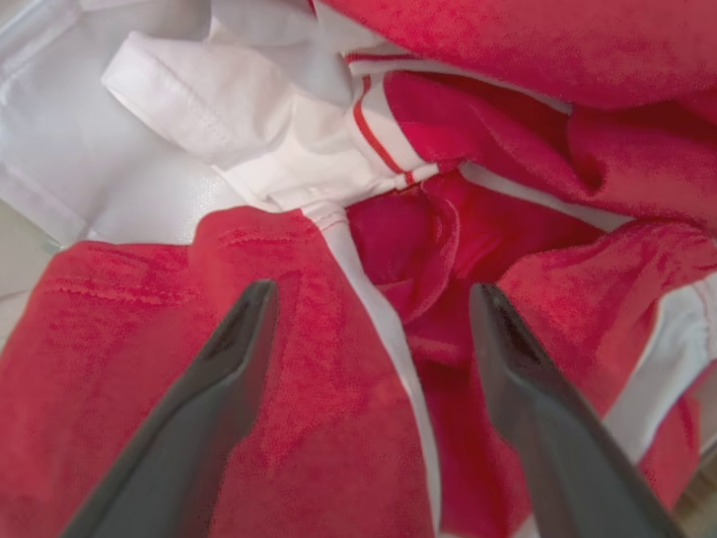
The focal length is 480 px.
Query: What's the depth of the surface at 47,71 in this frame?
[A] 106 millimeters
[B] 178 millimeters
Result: [B] 178 millimeters
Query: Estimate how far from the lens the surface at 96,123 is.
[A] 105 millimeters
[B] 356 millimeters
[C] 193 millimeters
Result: [C] 193 millimeters
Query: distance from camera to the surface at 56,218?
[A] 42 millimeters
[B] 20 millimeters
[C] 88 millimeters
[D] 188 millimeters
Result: [D] 188 millimeters
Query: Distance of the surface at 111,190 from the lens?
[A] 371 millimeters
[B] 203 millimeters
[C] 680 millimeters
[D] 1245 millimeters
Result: [B] 203 millimeters
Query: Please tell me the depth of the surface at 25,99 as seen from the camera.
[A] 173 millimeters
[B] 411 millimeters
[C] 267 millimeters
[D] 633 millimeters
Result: [A] 173 millimeters
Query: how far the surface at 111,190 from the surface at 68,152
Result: 21 millimeters
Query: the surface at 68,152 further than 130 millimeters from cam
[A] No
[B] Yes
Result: [B] Yes
